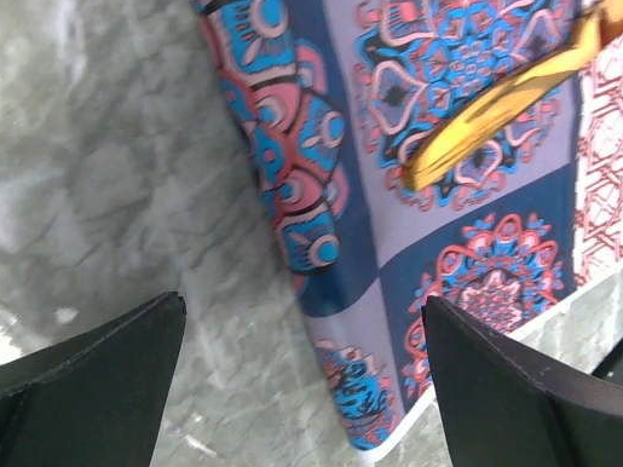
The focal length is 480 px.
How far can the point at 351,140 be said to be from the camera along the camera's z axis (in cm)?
15.5

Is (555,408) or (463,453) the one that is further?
(463,453)

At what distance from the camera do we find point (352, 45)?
153 mm

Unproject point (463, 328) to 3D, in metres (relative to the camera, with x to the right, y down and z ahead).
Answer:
(0.036, 0.023, 0.111)

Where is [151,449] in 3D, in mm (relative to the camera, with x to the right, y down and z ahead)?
(-42, 57, 123)

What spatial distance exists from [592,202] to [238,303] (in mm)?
187

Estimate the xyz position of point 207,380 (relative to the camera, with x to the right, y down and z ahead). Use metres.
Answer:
(-0.037, 0.052, 0.167)

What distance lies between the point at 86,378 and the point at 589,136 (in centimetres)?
22.8

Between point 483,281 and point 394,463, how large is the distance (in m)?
0.102

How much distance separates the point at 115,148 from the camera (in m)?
0.132

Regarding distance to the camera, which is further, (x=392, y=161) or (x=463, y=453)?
(x=392, y=161)

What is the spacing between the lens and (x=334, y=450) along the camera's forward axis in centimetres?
20.8

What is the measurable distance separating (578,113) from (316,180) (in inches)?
5.56

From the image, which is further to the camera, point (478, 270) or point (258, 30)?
point (478, 270)

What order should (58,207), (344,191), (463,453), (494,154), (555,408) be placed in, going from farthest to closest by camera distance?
1. (494,154)
2. (344,191)
3. (58,207)
4. (463,453)
5. (555,408)

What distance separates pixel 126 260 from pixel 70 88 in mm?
49

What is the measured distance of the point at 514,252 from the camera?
0.723 ft

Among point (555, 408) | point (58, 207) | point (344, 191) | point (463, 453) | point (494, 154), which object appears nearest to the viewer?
point (555, 408)

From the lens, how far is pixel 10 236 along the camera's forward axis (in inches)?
4.97

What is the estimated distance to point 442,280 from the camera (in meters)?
0.204

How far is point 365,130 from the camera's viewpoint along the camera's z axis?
16.2cm

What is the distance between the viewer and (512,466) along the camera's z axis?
0.080 m

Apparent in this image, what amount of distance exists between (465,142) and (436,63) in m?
0.031
